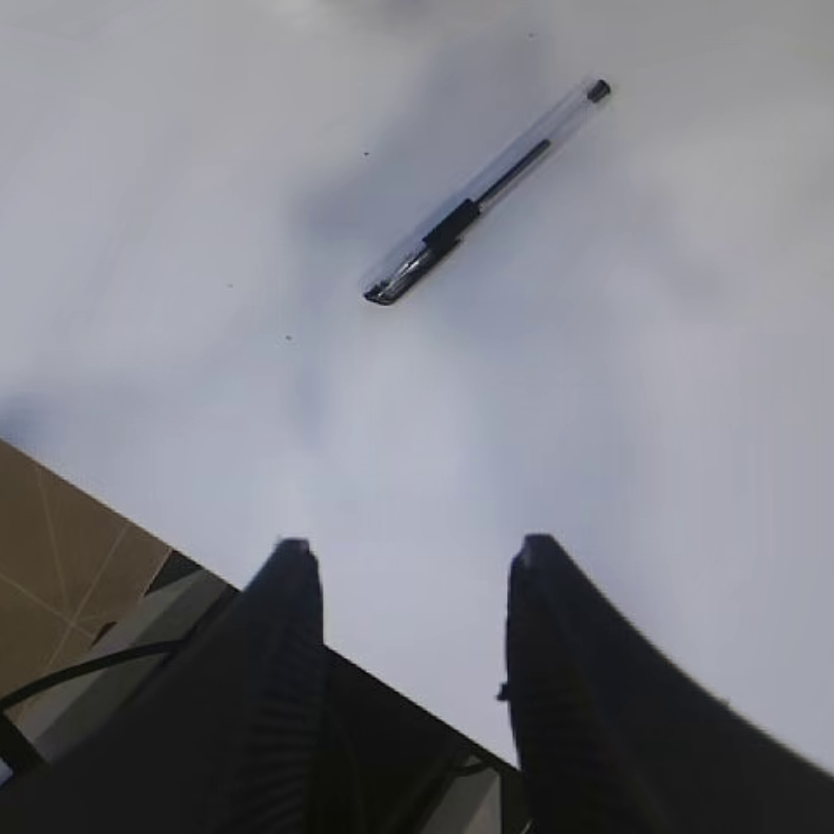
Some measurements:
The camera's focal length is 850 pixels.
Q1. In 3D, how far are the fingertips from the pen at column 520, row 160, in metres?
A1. 0.322 m

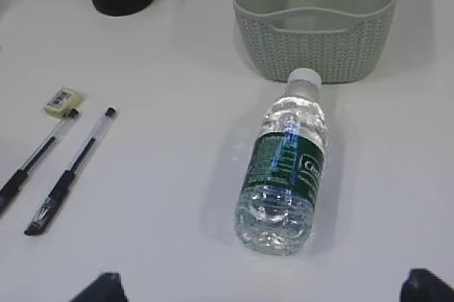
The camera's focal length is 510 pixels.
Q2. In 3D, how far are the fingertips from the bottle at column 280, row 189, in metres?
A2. 0.261 m

